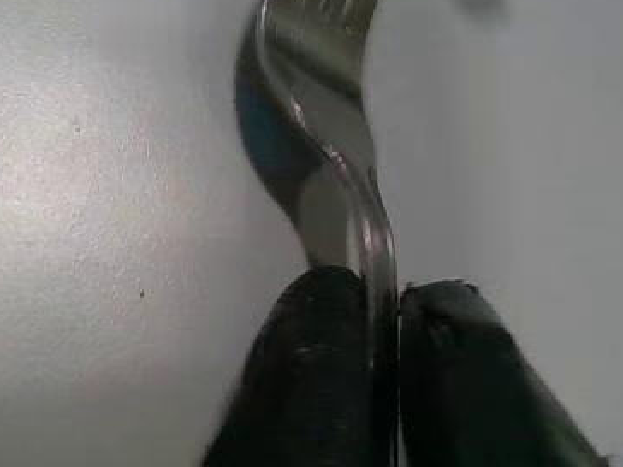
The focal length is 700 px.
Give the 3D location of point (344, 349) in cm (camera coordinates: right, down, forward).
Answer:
(0.4, 1.4, 8.2)

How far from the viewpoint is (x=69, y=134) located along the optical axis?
0.112m

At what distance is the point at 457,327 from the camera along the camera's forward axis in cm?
8.1

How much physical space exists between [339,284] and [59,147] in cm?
5.0

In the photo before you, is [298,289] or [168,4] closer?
[298,289]

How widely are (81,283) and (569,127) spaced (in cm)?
11.0

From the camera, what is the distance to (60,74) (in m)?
0.114

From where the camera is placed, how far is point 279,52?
11.5 cm

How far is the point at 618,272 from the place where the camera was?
0.150 metres

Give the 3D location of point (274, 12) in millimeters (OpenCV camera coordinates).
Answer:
(-6, -37, 117)

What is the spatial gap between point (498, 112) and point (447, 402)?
0.304ft

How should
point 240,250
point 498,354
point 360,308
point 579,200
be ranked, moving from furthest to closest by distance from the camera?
point 579,200 > point 240,250 > point 360,308 > point 498,354

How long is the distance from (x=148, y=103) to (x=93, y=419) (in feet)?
0.171

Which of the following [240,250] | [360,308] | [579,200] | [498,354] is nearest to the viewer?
[498,354]

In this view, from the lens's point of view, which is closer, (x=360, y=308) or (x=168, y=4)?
(x=360, y=308)

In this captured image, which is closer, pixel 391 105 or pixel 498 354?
pixel 498 354

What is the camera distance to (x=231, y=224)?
11.7cm

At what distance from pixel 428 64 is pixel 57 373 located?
0.303 ft

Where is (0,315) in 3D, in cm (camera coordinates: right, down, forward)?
(-4.5, 1.2, 10.1)

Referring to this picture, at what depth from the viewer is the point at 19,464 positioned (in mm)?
96

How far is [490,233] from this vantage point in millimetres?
139

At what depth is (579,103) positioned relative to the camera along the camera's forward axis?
160 millimetres

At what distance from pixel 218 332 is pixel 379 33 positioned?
6.8cm
